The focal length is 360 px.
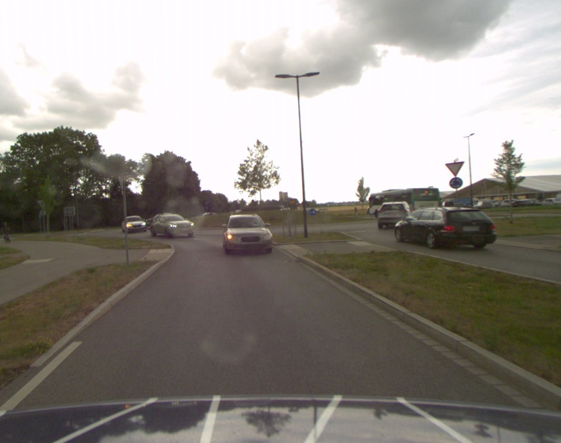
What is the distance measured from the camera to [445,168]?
65.6 ft

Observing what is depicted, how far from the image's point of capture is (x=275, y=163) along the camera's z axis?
39.7 metres

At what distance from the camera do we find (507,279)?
26.9 ft

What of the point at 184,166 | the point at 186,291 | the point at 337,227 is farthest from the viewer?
the point at 184,166

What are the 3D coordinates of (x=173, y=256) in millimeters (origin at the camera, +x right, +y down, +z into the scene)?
(-4190, 1334, 13305)

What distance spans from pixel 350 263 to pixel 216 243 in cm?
937

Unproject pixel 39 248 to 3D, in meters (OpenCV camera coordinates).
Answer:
(-13.97, 1.57, 18.62)

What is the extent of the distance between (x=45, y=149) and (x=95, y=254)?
45079 mm

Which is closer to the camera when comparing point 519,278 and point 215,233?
point 519,278

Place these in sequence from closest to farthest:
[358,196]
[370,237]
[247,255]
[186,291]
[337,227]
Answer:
[186,291] → [247,255] → [370,237] → [337,227] → [358,196]

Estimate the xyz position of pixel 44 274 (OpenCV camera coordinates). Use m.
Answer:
(-7.06, 1.61, 9.61)

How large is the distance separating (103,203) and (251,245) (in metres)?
52.3

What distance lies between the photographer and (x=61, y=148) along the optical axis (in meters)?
48.2

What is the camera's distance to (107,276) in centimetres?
892

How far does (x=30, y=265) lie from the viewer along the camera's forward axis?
474 inches

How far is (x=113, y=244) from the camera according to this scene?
18769mm

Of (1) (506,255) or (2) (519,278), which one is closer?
(2) (519,278)

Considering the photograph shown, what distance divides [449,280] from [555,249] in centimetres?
822

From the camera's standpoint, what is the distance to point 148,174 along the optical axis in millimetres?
61048

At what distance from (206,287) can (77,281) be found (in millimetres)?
3517

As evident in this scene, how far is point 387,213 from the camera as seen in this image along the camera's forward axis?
2274cm

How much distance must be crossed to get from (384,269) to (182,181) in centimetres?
6252

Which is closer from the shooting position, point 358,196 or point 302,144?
point 302,144
